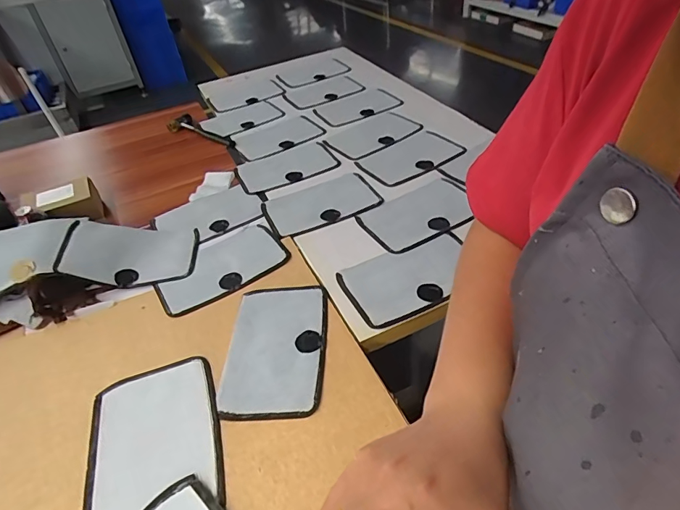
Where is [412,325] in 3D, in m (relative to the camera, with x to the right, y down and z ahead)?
(0.106, 0.104, 0.640)

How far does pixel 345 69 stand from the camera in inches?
51.05

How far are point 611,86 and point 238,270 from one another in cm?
63.3

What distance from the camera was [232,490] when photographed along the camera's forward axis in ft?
1.60

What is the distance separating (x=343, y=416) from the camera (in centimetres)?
53.1

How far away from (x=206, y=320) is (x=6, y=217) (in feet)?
1.44

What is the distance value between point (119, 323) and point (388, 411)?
438 mm

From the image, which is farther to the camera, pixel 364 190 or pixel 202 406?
pixel 364 190

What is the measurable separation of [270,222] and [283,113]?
1.502 ft

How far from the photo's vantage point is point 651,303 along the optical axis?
6.45 inches

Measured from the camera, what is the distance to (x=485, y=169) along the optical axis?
336 mm

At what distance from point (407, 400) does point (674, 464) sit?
1.13 metres

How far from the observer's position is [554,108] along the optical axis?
245mm

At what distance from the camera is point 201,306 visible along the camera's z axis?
27.32 inches

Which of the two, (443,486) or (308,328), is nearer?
(443,486)

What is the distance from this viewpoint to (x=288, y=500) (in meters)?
0.47

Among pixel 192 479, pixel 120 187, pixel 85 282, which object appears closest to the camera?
pixel 192 479

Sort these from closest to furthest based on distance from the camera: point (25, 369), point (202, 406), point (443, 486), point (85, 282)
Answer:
point (443, 486) → point (202, 406) → point (25, 369) → point (85, 282)

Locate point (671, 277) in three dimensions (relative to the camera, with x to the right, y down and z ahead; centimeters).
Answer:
(12.0, 0.8, 15.7)

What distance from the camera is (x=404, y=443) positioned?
228 mm

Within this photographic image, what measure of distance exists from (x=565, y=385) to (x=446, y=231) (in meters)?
0.57

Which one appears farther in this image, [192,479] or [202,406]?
[202,406]

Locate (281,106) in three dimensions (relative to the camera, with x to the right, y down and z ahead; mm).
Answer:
(-159, -406, 1188)
